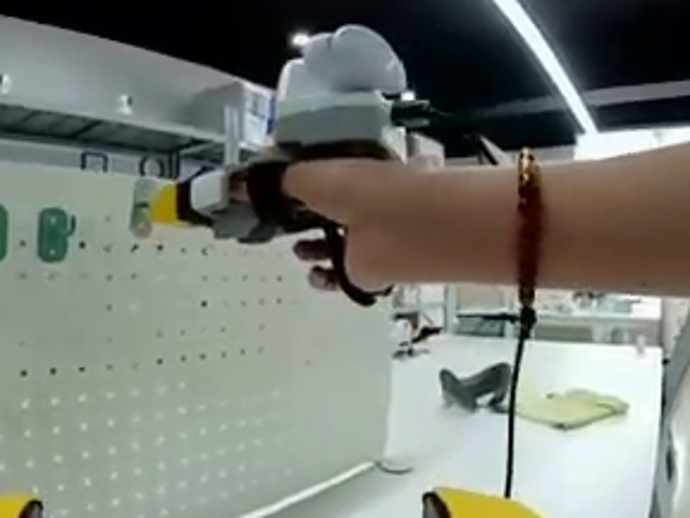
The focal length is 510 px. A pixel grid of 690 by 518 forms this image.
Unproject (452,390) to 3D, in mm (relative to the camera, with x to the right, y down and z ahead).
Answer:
(234, 270, 1024)

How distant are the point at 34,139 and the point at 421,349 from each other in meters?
2.330

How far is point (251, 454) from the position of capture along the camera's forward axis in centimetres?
52.0

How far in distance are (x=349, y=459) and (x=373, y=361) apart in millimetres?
142

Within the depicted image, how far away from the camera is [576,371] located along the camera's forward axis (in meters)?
1.373

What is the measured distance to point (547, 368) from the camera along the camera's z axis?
1.440 metres

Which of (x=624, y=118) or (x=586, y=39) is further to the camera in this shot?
(x=624, y=118)

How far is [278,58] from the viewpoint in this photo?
161.87 inches

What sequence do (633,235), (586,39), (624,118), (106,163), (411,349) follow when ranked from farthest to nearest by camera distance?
(624,118), (586,39), (106,163), (411,349), (633,235)

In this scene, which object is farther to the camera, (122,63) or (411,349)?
(122,63)

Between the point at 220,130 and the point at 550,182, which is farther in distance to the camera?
the point at 220,130

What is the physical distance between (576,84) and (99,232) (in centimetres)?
479.5

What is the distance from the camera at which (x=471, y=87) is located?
512.1 cm

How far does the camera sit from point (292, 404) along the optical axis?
57.2cm

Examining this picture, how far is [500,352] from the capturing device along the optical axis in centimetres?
178.2

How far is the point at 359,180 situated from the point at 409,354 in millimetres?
1560

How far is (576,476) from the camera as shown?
63.9 cm

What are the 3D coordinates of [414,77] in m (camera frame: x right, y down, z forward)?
(0.757, -1.792, 4.831)

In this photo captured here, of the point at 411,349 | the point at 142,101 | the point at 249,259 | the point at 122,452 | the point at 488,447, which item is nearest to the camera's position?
the point at 122,452

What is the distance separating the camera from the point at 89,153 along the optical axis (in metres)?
2.735

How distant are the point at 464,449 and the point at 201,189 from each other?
2.203 ft

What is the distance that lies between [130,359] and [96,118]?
2266 mm

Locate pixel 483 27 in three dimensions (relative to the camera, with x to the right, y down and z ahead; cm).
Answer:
(126.3, -191.4, 386.6)
